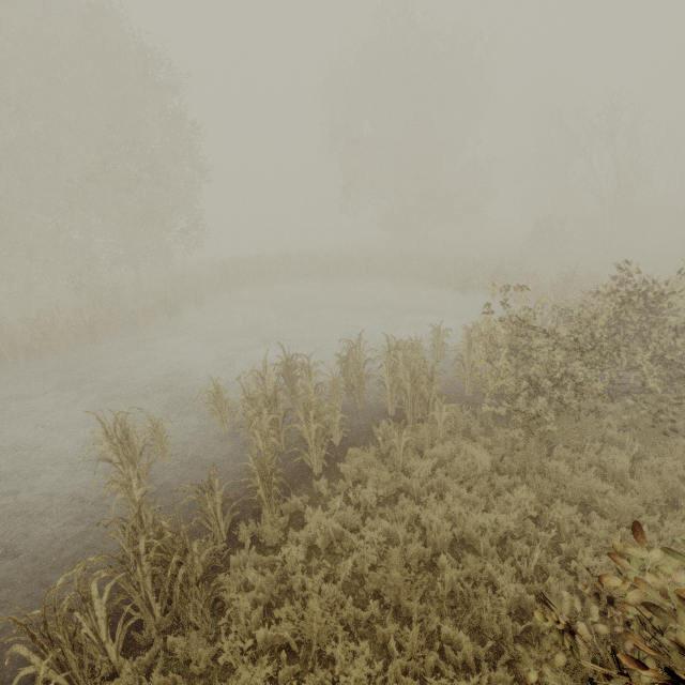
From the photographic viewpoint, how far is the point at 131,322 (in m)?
18.2

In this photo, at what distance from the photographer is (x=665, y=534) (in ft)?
16.6

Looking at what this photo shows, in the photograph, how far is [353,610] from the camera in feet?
14.9

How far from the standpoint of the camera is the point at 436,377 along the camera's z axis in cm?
772

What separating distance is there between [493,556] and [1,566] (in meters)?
8.02

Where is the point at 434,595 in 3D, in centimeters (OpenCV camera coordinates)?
(129, 356, 481)

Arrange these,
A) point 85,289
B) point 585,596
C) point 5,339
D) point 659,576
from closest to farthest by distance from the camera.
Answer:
point 659,576
point 585,596
point 5,339
point 85,289

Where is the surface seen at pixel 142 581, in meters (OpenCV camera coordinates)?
(-2.55, 3.05, 4.37)

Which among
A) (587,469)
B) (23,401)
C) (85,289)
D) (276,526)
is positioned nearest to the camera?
(276,526)

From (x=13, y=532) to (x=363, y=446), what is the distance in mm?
6799

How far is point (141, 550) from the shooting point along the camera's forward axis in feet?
14.0

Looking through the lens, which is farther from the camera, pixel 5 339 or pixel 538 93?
pixel 538 93

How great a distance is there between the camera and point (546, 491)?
5750 mm

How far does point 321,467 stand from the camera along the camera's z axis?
7.14 m

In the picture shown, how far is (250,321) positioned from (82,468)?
10.3 metres

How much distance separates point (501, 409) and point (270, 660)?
555 centimetres

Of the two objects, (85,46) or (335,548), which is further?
(85,46)

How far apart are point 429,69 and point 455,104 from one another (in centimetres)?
651

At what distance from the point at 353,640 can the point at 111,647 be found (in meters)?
2.96

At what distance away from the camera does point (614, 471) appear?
6.38 meters

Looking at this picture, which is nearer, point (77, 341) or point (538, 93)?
point (77, 341)

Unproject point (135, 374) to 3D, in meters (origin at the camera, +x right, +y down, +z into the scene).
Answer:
(-7.47, 1.14, 12.36)

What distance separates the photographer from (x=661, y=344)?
23.2 ft
